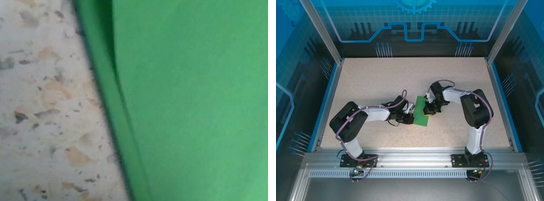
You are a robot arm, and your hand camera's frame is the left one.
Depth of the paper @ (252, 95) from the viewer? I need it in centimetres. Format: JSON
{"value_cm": 9.3}

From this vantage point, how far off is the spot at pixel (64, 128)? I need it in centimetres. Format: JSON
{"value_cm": 7.8}

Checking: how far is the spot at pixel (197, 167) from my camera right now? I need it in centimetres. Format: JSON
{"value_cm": 8.8}

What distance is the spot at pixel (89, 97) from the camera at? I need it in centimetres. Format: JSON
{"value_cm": 8.0}

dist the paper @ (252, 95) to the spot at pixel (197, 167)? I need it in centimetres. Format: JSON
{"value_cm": 2.3}

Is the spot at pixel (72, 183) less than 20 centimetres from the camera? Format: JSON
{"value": true}

